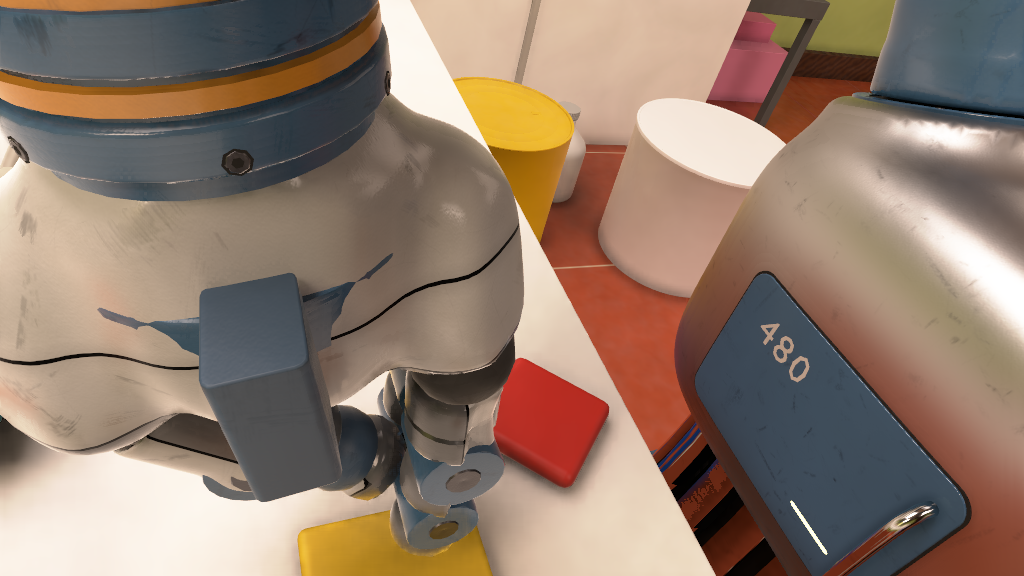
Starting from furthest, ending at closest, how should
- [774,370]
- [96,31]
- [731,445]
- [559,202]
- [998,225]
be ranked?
[559,202] → [731,445] → [774,370] → [998,225] → [96,31]

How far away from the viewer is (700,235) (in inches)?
57.88

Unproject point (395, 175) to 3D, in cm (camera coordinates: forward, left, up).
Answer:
(10.9, 2.0, 1.9)

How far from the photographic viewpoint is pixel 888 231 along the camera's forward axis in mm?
351

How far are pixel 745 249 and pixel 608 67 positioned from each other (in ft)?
5.333

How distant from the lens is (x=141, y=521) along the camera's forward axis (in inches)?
8.07

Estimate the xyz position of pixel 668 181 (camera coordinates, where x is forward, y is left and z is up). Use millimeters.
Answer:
(1428, -355, 242)

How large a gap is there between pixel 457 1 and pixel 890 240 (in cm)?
152.9

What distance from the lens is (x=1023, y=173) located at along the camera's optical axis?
34.9cm

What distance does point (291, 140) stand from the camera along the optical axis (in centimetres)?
8.7

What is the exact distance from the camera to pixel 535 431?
25.3 cm

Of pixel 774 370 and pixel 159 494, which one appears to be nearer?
pixel 159 494

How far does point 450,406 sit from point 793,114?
295.6 centimetres

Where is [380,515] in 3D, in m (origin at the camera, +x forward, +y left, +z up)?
(0.217, 0.045, -0.079)

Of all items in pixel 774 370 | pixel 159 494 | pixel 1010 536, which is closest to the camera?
pixel 159 494

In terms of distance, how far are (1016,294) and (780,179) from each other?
154 millimetres

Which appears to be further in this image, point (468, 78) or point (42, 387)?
point (468, 78)

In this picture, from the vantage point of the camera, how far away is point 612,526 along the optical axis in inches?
9.43

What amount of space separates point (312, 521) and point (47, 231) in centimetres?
15.1

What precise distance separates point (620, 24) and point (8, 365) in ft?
6.390

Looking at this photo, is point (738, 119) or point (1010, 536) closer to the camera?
point (1010, 536)

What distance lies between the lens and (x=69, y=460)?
21.5 centimetres

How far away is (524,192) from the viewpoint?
142.1 cm
